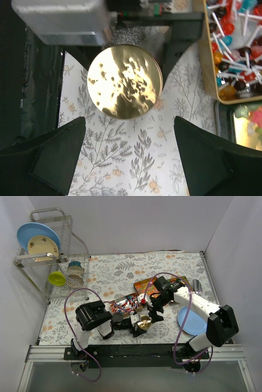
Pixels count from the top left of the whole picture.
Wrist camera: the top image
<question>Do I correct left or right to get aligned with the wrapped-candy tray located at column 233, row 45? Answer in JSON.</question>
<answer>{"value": "right"}</answer>
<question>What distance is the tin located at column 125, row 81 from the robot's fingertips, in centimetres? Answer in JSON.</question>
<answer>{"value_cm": 4.4}</answer>
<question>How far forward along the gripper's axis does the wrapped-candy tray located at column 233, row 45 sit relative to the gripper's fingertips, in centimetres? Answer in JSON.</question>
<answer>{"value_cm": 10.8}</answer>
